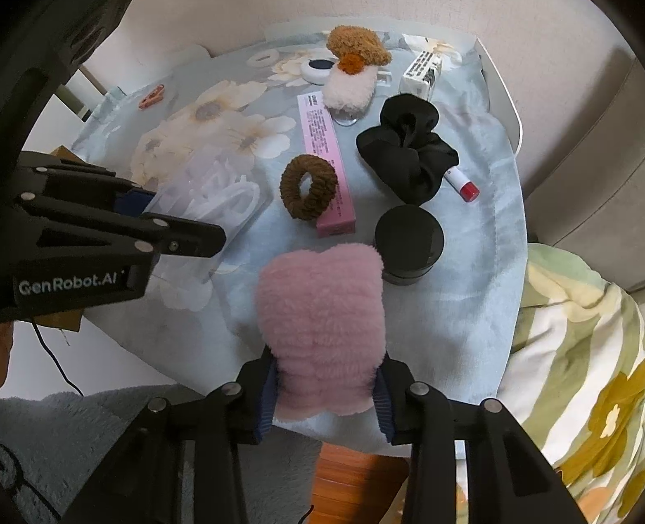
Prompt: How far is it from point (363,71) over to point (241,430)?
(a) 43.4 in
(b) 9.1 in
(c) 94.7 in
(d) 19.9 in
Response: b

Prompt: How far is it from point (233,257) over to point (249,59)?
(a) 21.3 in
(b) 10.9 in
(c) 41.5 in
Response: b

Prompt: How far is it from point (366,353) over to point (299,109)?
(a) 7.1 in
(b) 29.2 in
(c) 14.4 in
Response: a

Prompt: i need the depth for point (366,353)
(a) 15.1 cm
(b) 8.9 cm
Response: b

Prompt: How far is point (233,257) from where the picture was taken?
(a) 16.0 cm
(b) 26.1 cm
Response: a

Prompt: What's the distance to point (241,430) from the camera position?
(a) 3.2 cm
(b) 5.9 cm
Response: b

